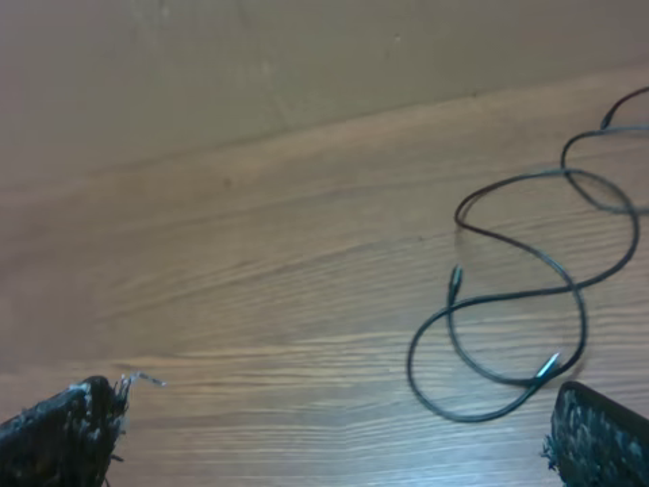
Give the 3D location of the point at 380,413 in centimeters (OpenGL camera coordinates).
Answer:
(5.3, -15.9, -41.0)

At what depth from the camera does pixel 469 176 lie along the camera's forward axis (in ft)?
1.836

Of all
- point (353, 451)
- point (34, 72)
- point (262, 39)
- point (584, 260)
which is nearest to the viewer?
point (353, 451)

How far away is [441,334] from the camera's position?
0.440 metres

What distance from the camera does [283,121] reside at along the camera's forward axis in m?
0.714

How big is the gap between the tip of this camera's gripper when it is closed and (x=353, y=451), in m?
0.338

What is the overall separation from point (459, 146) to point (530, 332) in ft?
0.937

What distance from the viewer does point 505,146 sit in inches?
22.61

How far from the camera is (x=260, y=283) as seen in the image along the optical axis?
1.793 feet

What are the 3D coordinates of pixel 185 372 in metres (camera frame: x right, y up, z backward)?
(-0.154, -0.144, -0.496)

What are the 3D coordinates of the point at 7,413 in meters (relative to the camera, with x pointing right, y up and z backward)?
(-0.373, -0.200, -0.529)

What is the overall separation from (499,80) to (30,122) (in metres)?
0.754

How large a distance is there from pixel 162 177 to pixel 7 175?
331 millimetres

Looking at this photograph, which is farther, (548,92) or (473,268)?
(548,92)

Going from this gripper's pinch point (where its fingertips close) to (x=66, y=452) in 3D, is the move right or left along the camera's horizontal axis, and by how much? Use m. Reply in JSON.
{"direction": "left", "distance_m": 0.049}

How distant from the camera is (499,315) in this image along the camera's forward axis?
0.434 meters

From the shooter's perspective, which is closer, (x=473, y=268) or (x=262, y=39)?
(x=473, y=268)

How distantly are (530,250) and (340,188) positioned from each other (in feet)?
0.860

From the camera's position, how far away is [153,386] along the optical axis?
0.497m

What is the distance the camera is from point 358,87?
0.661 m

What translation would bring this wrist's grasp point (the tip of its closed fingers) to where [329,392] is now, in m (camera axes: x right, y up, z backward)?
(0.001, -0.114, -0.341)

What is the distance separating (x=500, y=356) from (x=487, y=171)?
25.2 cm

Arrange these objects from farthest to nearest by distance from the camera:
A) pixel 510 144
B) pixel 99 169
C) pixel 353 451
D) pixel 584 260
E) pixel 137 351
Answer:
pixel 99 169
pixel 510 144
pixel 137 351
pixel 584 260
pixel 353 451

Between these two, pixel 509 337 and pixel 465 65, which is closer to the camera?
pixel 509 337

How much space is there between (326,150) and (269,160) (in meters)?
0.093

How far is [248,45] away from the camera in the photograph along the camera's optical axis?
619 mm

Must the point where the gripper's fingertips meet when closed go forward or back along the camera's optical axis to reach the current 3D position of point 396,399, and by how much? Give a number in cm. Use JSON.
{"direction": "forward", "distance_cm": 31.8}
